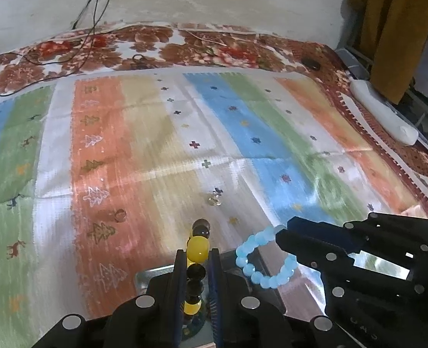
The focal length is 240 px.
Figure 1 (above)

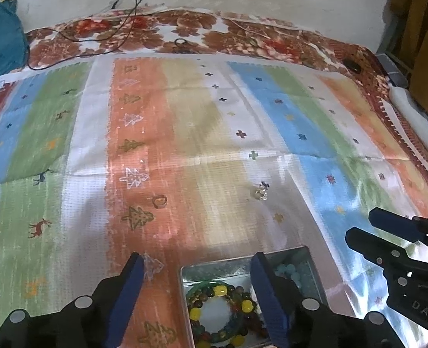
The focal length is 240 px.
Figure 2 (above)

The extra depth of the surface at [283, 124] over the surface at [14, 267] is 27.9 cm.
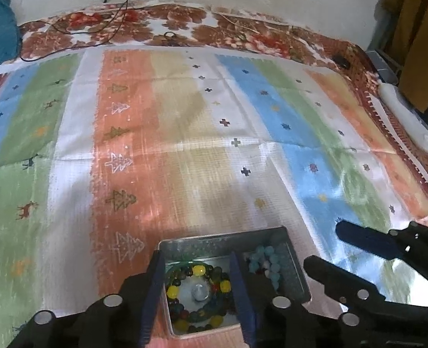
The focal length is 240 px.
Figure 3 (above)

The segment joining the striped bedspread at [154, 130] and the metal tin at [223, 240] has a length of 23.2 cm.
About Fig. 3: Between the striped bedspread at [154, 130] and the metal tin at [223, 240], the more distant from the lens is the striped bedspread.
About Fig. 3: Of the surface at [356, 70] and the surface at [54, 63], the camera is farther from the surface at [356, 70].
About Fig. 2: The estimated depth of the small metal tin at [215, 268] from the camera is 21.8 cm.
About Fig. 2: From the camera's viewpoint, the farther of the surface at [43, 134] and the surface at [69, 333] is the surface at [43, 134].
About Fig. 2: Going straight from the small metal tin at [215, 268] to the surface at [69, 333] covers 17.7 cm.
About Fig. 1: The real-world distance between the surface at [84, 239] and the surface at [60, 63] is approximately 64.8 cm.
